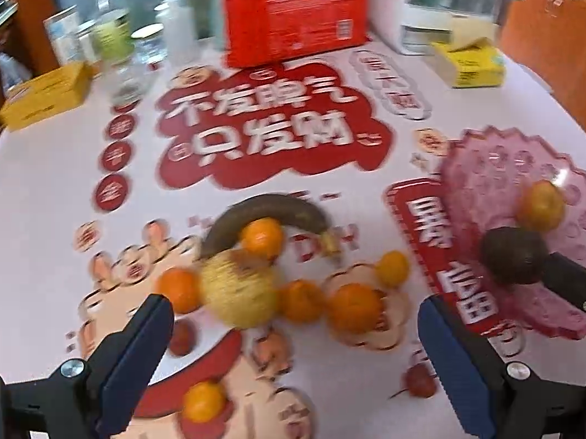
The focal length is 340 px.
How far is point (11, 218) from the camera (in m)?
0.36
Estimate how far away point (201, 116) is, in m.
0.48
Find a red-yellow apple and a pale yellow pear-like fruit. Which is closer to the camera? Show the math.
Red-yellow apple: at (539, 207), depth ~ 31.2 cm
Pale yellow pear-like fruit: at (241, 289), depth ~ 25.8 cm
Compare the depths: 25.8 < 31.2
Closer: pale yellow pear-like fruit
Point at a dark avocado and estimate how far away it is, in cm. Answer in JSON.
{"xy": [512, 256], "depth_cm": 28.8}
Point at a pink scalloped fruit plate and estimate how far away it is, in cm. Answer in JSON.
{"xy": [570, 320], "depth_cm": 23.6}
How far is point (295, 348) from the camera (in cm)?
28.6
